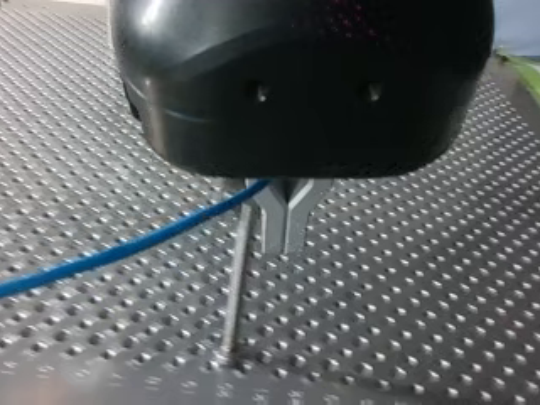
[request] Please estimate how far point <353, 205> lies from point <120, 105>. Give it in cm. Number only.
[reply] 27.2
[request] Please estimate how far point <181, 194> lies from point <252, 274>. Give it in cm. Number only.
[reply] 10.5
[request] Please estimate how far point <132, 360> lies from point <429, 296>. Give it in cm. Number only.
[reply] 20.6
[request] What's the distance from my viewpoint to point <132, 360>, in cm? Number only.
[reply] 28.8
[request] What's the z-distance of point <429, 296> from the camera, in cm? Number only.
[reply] 36.3
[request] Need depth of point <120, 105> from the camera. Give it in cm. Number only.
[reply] 54.3
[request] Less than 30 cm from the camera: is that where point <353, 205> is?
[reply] no
